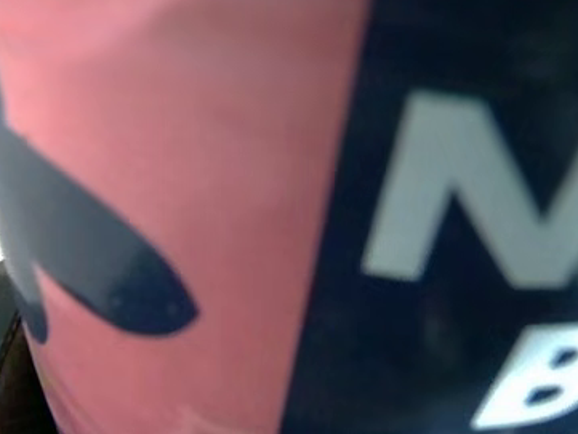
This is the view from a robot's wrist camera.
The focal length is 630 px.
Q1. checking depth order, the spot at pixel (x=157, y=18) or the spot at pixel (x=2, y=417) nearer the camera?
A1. the spot at pixel (x=157, y=18)

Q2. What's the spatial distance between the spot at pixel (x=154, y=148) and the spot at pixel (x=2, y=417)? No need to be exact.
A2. 36mm

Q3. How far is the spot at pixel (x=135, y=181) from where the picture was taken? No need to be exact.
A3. 45mm

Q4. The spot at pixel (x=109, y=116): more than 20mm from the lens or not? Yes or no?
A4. yes

